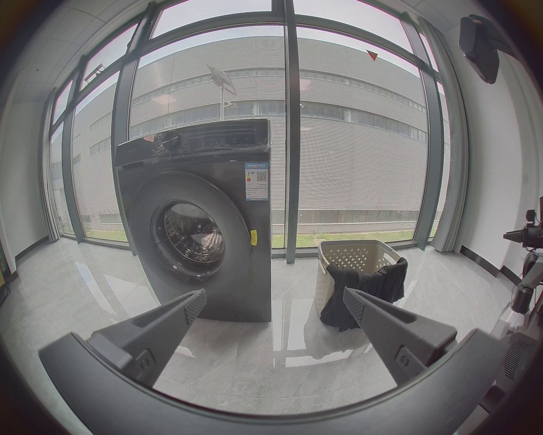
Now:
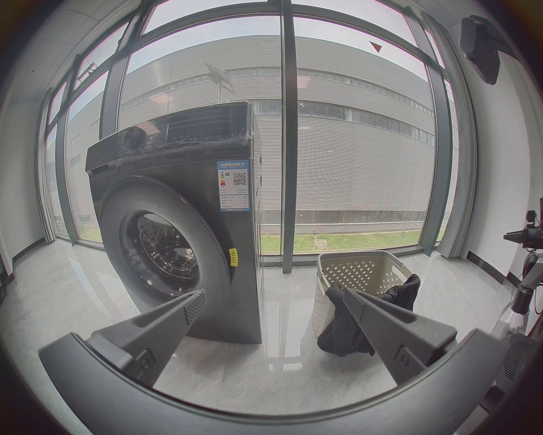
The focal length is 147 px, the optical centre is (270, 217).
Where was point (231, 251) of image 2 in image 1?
[252, 232]
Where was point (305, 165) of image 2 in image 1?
[306, 166]
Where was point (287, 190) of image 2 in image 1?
[291, 189]
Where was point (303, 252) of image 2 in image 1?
[304, 246]
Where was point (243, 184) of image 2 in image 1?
[264, 180]
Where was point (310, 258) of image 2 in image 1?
[312, 250]
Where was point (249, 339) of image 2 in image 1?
[260, 318]
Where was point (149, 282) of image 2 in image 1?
[175, 266]
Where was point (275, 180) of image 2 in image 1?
[279, 180]
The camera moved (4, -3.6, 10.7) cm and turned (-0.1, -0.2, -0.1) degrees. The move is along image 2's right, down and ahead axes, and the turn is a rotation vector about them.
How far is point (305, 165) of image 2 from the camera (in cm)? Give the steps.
In image 1: (306, 166)
Lens distortion: small
With the camera's turn undone = (306, 166) rotated by (0.1, 0.2, 0.1) degrees = (307, 166)
Parallax in x = 307 − 305 = 2 px, too small to triangulate
Depth by eye ≈ 90.6 cm
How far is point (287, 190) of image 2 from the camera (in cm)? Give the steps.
In image 1: (291, 189)
Lens distortion: small
With the camera's turn undone = (291, 189) rotated by (0.1, 0.2, 0.1) degrees = (292, 189)
Parallax in x = 292 − 287 = 5 px, too small to triangulate
Depth by eye ≈ 80.4 cm
